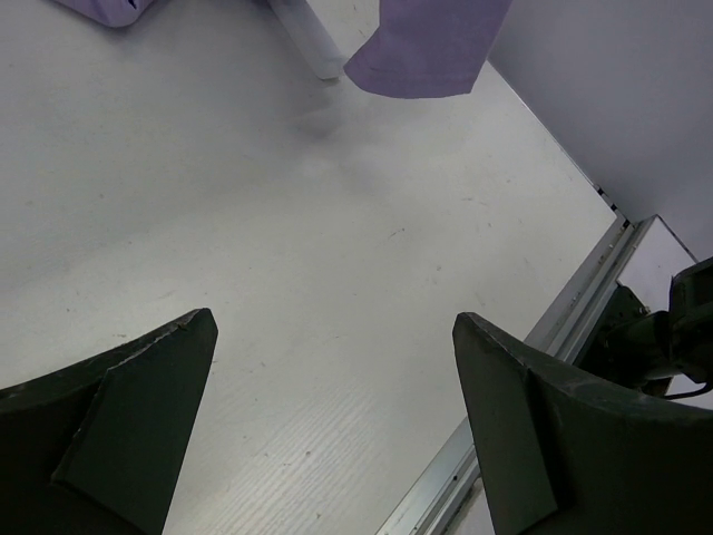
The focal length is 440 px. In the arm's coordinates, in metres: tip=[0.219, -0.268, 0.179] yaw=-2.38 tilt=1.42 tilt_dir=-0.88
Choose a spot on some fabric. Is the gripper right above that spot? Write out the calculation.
Fabric: at (427, 50)
Spot straight below the gripper: (224, 411)
Gap right in the image ≈ 0.076 m
Gap up in the image ≈ 0.227 m
Image right, in the arm's axes = (cos(yaw), sin(yaw)) = (cos(-2.38), sin(-2.38)) = (-0.724, -0.690)
Image up, in the arm's axes = (-sin(yaw), cos(yaw)) = (0.690, -0.724)
Move = gap right · image right + gap up · image up = 0.076 · (-0.724, -0.690) + 0.227 · (0.690, -0.724) = (0.102, -0.217) m
Goal = tip + move = (0.219, -0.268) + (0.102, -0.217) = (0.321, -0.485) m
Length of the move = √(0.102² + (-0.217)²) = 0.240 m
Lined up (within 0.02 m)? 0.240 ≥ 0.02, so no
